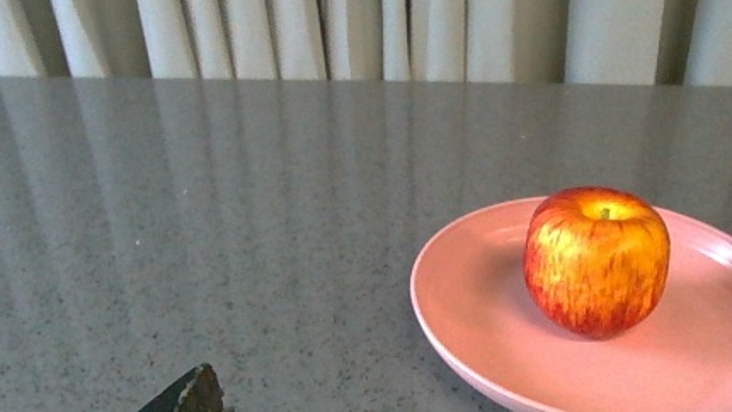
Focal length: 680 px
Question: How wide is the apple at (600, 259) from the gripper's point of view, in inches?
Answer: About 2.6 in

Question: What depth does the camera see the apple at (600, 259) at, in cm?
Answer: About 30.9 cm

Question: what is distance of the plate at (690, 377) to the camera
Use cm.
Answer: About 31.7 cm

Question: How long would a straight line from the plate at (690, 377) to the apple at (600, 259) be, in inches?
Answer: About 2.8 in

